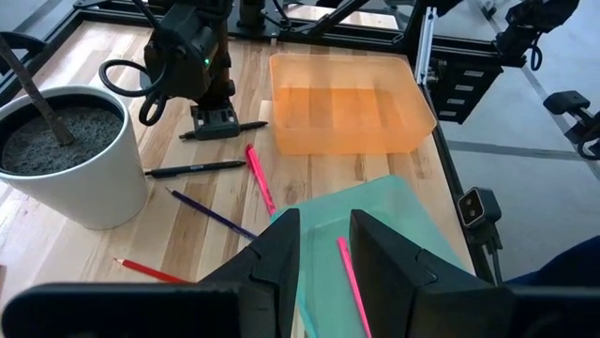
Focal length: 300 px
For this image, determine the depth of the surface at (373, 104). (in cm) Leave out the unit.
59.0
Let me know whether the surface at (526, 203) is farther from the camera than 80 cm. True or false?
True
Which object, the surface at (358, 191) or the surface at (331, 145), has more distance to the camera?
surface at (331, 145)
